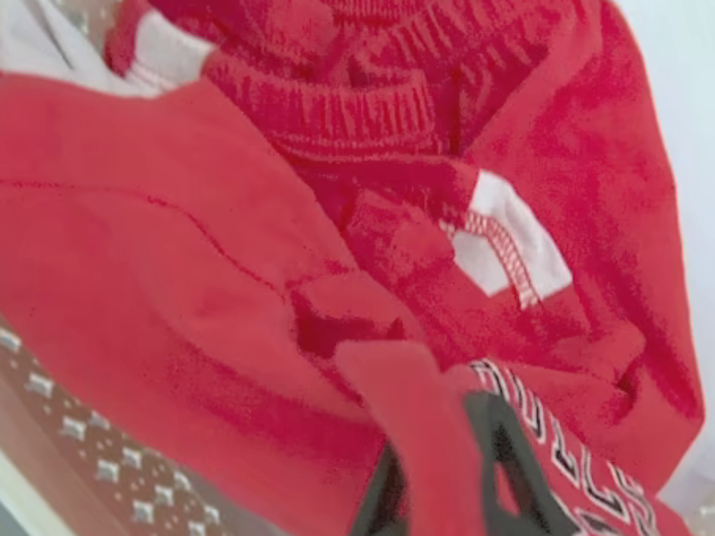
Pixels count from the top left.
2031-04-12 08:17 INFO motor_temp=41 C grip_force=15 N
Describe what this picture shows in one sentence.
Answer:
A close-up of crumpled red clothing with white patches and some printed lettering, lying beside a brown surface with a pattern of small white marks, with part of a gripper in the foreground.
Which lies at a shorter distance from the camera: the point at <635, 193> or the point at <123, 207>? Use a full sentence.
Answer:
Comparing how far the point at <635, 193> and the point at <123, 207> are from the camera, the nearer is the point at <123, 207>.
For this image, determine the depth of the point at <592, 290>. Use a full sentence.
Answer:
The range from the camera to the point at <592, 290> is 0.203 meters.
Depth reading at the point at <712, 511>? Use a full sentence.
Answer:
The photo places the point at <712, 511> at a depth of 0.192 meters.
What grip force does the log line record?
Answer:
The log line records a grip force of 15 N.
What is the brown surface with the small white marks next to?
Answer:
It is next to the red fabric.
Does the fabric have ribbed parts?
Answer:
Yes, some of the fabric is ribbed.
the depth at the point at pixel <172, 256>? Use a full sentence.
Answer:
The camera sees the point at pixel <172, 256> at a depth of 0.159 meters.
